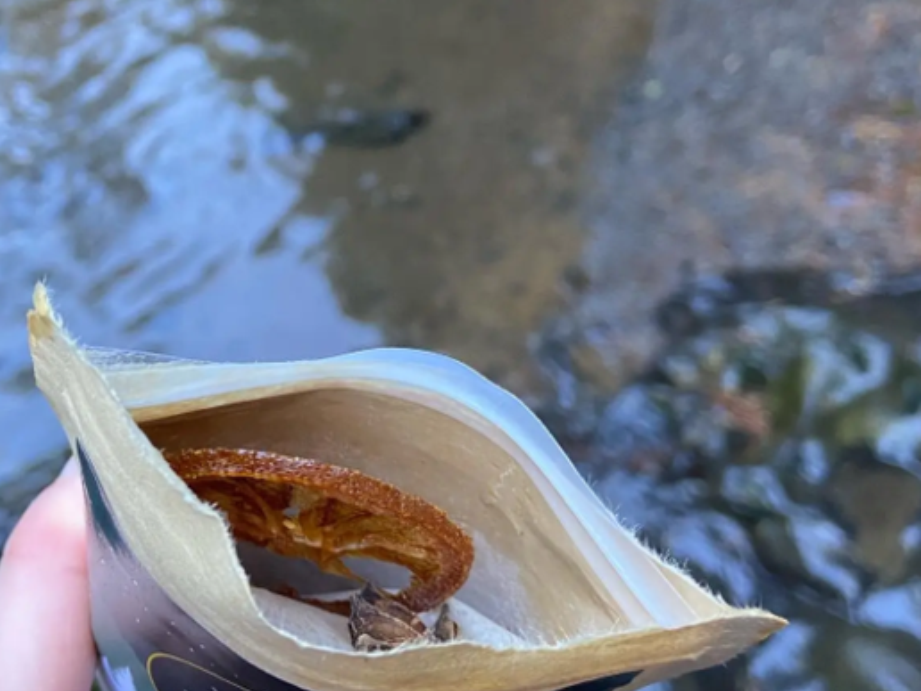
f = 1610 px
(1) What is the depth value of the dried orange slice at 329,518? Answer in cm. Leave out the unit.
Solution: 22.3
